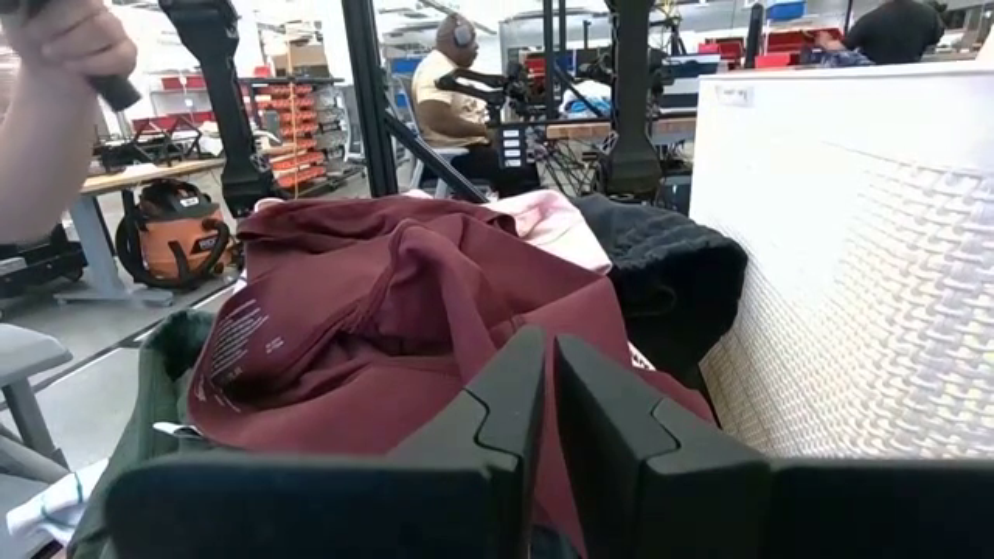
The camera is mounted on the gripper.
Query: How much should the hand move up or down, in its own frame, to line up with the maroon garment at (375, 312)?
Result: down by 0.032 metres
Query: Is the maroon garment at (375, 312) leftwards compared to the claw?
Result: yes
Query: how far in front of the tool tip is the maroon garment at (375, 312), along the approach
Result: 0.099 metres
